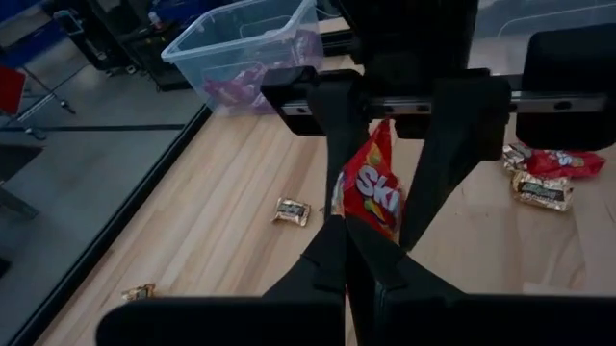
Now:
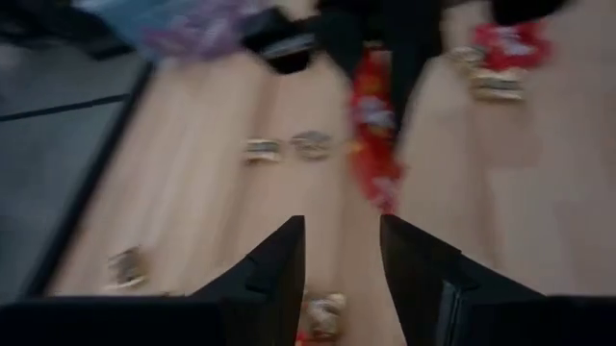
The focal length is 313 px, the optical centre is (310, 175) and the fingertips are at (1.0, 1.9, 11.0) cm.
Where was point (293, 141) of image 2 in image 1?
[321, 209]
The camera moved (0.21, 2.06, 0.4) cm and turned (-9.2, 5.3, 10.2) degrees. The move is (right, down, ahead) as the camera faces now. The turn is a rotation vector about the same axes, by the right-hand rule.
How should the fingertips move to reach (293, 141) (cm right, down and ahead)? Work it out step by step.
Same point in image 1: (321, 209)
Lens distortion: small
Without the rotation = (321, 209) rotated by (9.2, -5.3, -10.2) degrees = (293, 159)
Parallax in y = 159 − 141 = 18 px
Pixels from centre = 159 − 175 = -16 px
Depth = (focal length × move down − pixels from centre × move ahead) / parallax = (313 × 2.06 − (-16) × 0.4) / 18 = (644.78 − (-6.4)) / 18 = 651.18 / 18 = 36.2 cm
Right of the camera = (x − centre x) × depth / focal length = (293 − 310) × 36.2 / 313 = -2.0 cm
Down from the camera = (y − centre y) × depth / focal length = (141 − 175) × 36.2 / 313 = -3.9 cm
Offset = (right, down, depth) − fingertips = (-2.0, -3.9, 36.2) − (1.0, 1.9, 11.0) = (-3.0, -5.8, 25.2) cm
Would the fingertips close on that exact spot? no
